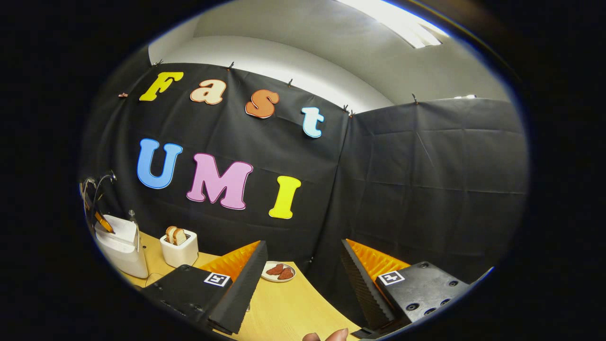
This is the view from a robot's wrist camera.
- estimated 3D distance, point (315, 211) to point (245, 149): 0.681m
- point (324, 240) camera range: 1.005m
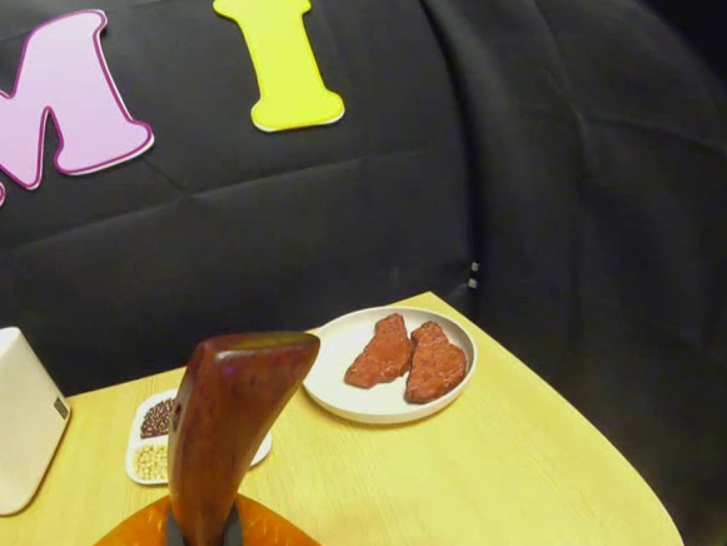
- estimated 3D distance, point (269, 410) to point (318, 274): 0.599m
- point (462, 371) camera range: 0.411m
